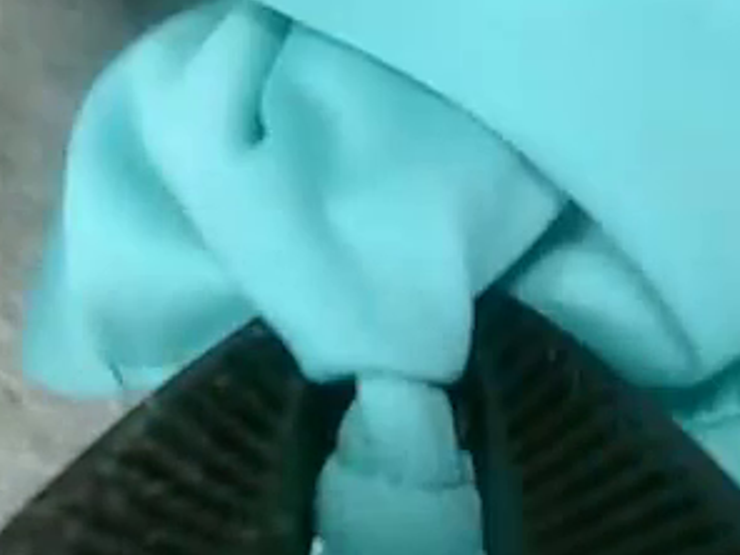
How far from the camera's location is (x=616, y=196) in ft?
0.443

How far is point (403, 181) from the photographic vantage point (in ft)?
0.436

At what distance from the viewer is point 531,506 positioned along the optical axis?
102 mm

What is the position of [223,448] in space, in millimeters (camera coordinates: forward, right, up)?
(108, -13, -15)

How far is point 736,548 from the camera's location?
93 millimetres

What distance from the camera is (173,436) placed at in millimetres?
108

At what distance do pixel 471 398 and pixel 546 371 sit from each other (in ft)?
0.033

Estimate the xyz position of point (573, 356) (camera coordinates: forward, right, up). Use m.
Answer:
(0.121, 0.022, -0.008)

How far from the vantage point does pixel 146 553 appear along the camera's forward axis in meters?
0.095

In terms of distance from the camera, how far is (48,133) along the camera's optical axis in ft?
0.774

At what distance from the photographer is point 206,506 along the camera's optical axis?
0.101m

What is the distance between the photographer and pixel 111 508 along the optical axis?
0.324ft

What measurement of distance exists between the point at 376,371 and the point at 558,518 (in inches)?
1.32

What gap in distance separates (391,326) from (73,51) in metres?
0.130

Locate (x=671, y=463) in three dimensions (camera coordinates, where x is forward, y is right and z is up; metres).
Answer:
(0.103, 0.027, -0.017)
